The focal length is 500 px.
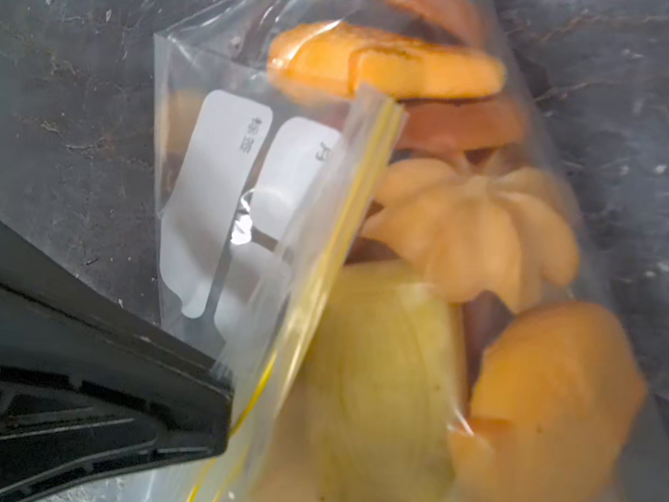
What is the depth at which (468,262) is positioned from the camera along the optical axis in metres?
0.12

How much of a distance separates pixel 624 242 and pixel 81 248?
181mm

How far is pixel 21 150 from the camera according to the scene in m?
0.22

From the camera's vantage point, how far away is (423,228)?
0.397ft

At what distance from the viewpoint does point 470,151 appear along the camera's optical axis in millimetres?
129

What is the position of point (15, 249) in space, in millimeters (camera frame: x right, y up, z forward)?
(-60, 1, 82)

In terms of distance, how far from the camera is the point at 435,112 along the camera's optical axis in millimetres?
131

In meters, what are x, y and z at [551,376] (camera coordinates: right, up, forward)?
(0.040, -0.023, 0.114)

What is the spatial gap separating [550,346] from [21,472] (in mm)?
111

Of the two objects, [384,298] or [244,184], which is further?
[244,184]

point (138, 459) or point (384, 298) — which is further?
point (384, 298)

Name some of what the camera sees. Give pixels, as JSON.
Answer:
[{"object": "clear ziploc bag", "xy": [398, 313]}]

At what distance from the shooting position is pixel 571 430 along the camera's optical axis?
0.375ft

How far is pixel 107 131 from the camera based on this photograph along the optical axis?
0.20m

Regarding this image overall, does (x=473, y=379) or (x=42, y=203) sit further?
(x=42, y=203)

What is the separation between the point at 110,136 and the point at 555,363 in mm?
173

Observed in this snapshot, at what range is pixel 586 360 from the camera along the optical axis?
11.7 centimetres

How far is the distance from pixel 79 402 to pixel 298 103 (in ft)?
0.30
